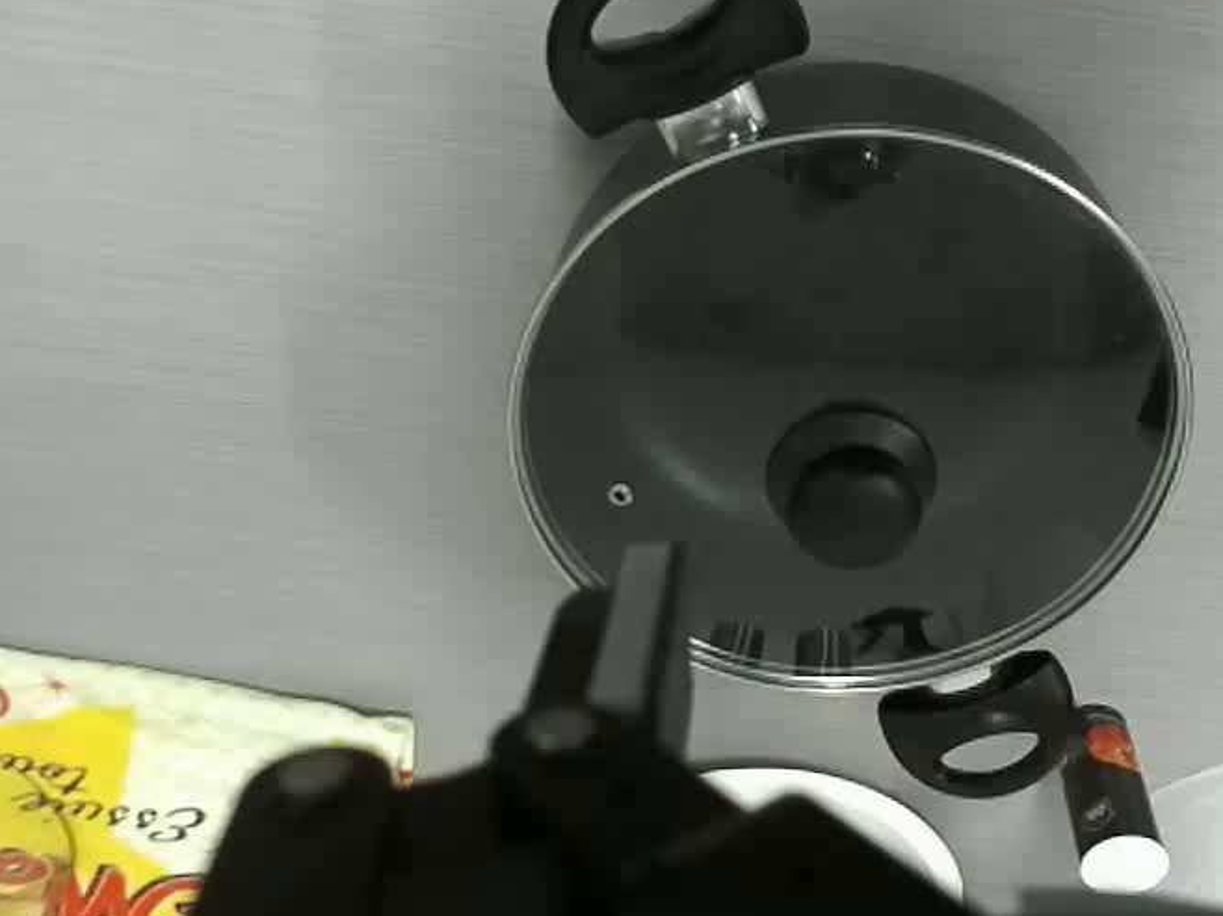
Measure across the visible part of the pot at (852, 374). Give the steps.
Real span ≈ 24.2 cm
Edges: (573, 227), (1145, 529)
Apparent span = √((1145 - 573)² + (529 - 227)²) = 647 px
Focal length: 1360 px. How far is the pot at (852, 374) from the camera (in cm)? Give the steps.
Distance = focal length · real span / apparent span = 1360 · 24.2 / 647 = 50.9 cm
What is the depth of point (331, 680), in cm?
71.9
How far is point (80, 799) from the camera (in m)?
0.762
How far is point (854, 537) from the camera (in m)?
0.461
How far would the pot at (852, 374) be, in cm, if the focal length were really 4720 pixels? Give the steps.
Distance = focal length · real span / apparent span = 4720 · 24.2 / 647 = 176.5 cm
